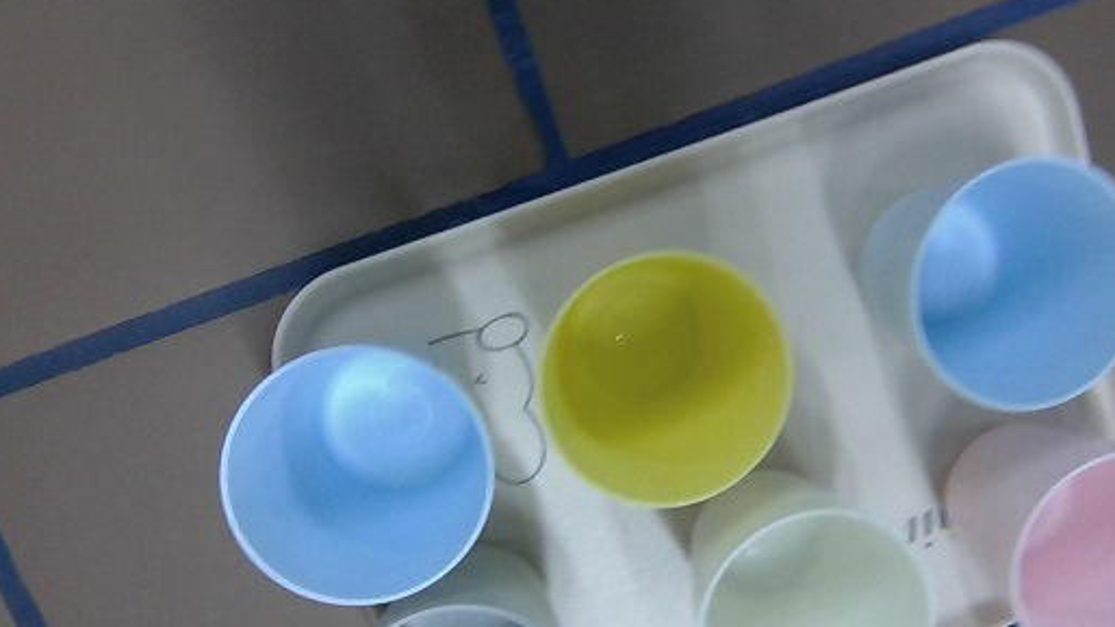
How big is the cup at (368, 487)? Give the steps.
Actual size ≈ 7.5 cm
Edge pixels: (262, 381), (448, 567)
Apparent size = √((448 - 262)² + (567 - 381)²) = 263 px
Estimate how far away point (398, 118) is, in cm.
35.4
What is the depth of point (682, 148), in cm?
36.4
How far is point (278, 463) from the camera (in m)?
0.32
